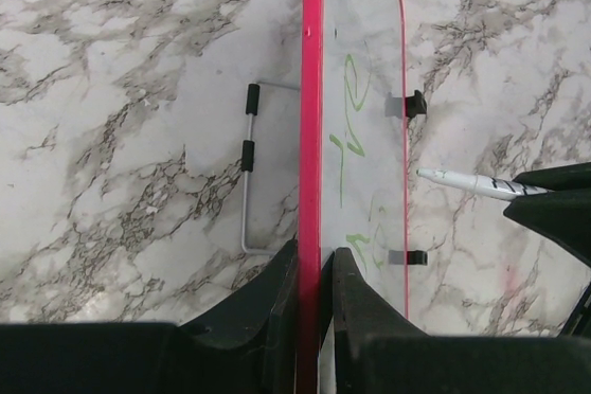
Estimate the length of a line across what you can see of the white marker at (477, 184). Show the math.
Real size ≈ 5.4 cm
Opposite edges: (417, 172), (526, 194)
Size in pixels = √((526 − 417)² + (194 − 172)²) = 111 px
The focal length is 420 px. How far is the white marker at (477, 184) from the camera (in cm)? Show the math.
Distance = focal length × real size ÷ size in pixels = 420 × 5.4 ÷ 111 = 20.4 cm
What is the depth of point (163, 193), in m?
0.33
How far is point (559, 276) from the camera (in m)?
0.49
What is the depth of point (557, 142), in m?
0.51
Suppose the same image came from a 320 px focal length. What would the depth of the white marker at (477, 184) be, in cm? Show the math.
Distance = focal length × real size ÷ size in pixels = 320 × 5.4 ÷ 111 = 15.6 cm
